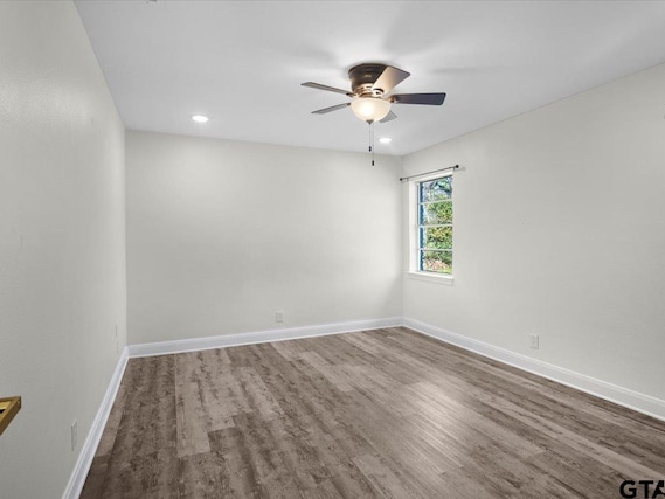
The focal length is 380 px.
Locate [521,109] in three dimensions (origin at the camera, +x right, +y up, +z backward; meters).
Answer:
(1.79, 1.32, -3.49)

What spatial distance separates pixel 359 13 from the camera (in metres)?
2.05

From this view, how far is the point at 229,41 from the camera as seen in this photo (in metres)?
2.35

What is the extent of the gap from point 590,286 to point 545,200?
0.87m

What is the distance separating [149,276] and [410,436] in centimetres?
331

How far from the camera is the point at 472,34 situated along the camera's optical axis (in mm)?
2244

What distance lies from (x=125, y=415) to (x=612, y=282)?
3.86 m

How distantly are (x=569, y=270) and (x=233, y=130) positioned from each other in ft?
12.0

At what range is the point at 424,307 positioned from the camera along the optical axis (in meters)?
5.10

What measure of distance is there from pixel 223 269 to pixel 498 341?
3235 mm

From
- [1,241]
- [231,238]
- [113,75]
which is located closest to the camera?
[1,241]

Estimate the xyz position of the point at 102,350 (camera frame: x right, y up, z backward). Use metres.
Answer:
(-1.64, -0.72, -2.75)

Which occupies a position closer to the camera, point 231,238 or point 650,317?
point 650,317

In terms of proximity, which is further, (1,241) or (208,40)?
(208,40)

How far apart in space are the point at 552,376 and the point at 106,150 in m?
4.25

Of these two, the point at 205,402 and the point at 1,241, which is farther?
the point at 205,402

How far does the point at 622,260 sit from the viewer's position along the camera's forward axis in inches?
112

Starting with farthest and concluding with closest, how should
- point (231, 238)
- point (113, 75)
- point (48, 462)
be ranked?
point (231, 238) > point (113, 75) > point (48, 462)

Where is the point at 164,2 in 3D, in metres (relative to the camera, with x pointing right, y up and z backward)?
(-0.87, 1.28, -1.99)

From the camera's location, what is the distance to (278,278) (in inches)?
193

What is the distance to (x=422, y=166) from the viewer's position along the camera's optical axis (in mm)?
5118

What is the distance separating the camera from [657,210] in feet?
8.58

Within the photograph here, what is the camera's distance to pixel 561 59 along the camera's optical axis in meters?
2.52
